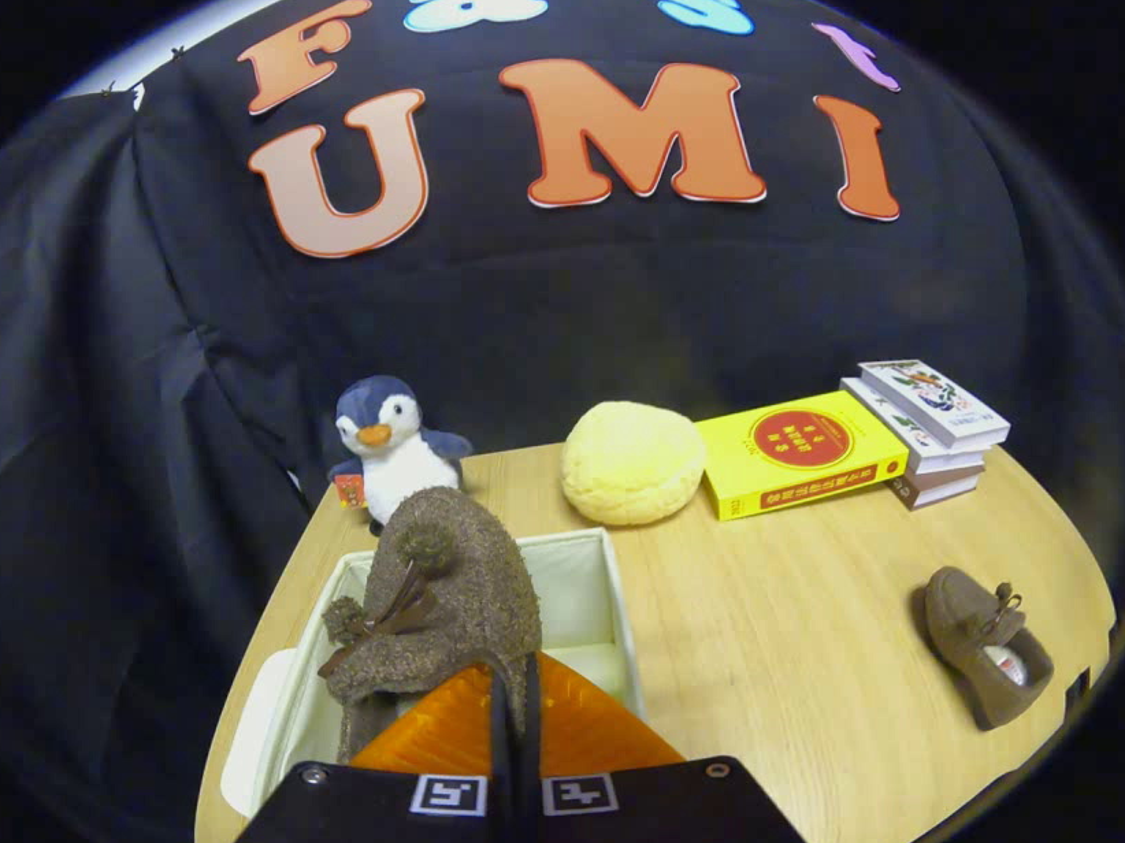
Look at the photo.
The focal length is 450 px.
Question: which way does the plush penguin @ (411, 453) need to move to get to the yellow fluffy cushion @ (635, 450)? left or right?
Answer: right

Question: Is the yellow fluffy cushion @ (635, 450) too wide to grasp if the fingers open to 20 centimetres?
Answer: no

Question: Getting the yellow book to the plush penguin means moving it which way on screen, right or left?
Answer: left

